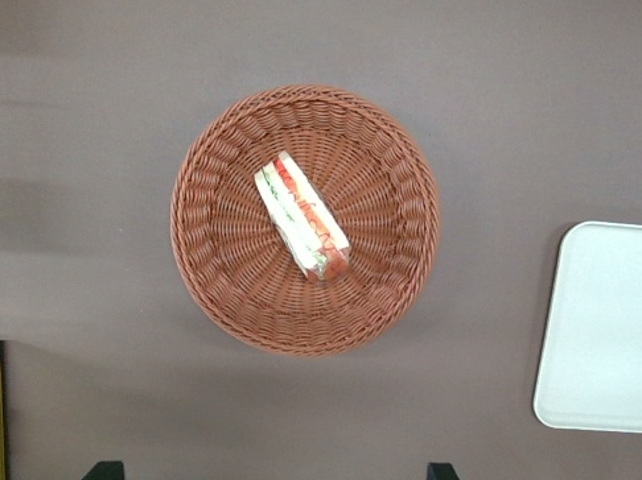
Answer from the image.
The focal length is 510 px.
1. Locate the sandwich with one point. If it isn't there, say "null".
<304, 219>
